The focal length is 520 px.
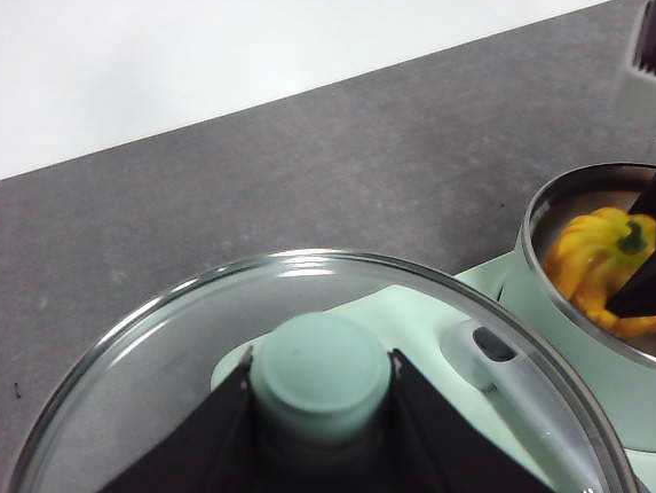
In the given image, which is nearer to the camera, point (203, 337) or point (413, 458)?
point (413, 458)

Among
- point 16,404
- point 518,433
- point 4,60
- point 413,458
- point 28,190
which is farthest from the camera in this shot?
point 28,190

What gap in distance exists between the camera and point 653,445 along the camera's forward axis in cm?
29.7

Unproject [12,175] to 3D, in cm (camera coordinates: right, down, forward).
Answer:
(-34.9, -7.8, 57.3)

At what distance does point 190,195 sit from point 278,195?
0.305 ft

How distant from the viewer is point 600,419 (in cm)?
15.0

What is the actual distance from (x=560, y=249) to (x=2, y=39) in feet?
1.673

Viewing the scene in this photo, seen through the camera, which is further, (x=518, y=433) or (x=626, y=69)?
(x=626, y=69)

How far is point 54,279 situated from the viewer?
47.2cm

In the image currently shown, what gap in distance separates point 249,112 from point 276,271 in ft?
1.649

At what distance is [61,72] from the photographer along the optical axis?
20.68 inches

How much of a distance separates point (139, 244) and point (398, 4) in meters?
0.439

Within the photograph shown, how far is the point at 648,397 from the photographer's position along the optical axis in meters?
0.265

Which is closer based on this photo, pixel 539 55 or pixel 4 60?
pixel 4 60

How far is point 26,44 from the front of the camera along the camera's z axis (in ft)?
1.620

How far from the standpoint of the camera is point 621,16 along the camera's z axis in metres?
0.799

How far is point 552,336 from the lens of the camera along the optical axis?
0.943 feet

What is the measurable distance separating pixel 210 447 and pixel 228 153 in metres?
0.541

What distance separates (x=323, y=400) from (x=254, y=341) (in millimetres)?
78

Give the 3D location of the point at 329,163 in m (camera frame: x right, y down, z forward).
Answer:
(0.001, -0.093, 0.580)

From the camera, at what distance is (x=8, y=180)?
569mm

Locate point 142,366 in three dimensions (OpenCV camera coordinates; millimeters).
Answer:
(-59, 38, 167)

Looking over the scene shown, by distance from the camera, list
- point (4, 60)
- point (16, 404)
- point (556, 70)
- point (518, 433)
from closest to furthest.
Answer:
point (518, 433)
point (16, 404)
point (4, 60)
point (556, 70)
